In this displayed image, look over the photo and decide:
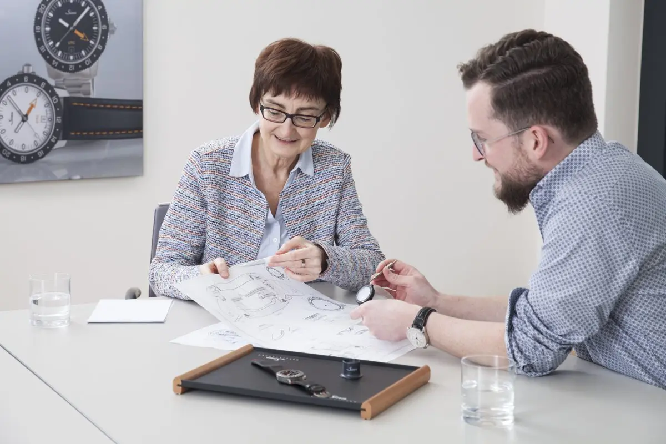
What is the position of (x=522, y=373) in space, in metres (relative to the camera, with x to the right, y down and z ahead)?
(0.37, 0.30, 1.47)

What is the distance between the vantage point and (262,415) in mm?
1252

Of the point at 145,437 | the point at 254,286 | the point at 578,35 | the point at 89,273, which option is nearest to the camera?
the point at 145,437

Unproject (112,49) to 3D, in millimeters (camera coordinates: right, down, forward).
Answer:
(-983, -770, 3355)

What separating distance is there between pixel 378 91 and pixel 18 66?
1885 millimetres

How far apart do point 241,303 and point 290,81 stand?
759 mm

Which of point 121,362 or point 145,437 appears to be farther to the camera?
point 121,362

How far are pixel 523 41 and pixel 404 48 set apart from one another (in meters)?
2.75

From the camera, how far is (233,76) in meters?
3.73

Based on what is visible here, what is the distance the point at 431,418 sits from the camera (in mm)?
1250

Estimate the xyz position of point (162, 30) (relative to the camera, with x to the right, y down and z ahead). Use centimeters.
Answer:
(-79, -90, 352)

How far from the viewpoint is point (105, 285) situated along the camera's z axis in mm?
3535

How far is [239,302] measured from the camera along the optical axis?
5.95 feet

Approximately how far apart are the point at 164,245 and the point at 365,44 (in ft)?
7.47

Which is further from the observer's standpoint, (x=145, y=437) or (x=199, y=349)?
(x=199, y=349)

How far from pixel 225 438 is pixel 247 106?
2.79 metres

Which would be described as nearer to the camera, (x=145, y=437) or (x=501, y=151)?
(x=145, y=437)

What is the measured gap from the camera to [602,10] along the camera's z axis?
4184 mm

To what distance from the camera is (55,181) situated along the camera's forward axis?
3316mm

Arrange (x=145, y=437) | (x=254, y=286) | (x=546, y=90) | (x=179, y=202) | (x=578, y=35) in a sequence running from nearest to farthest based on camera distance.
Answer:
(x=145, y=437), (x=546, y=90), (x=254, y=286), (x=179, y=202), (x=578, y=35)

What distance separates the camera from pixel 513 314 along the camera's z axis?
1472 millimetres

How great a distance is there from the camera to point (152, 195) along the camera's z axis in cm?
360

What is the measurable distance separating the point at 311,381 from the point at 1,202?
2321 millimetres
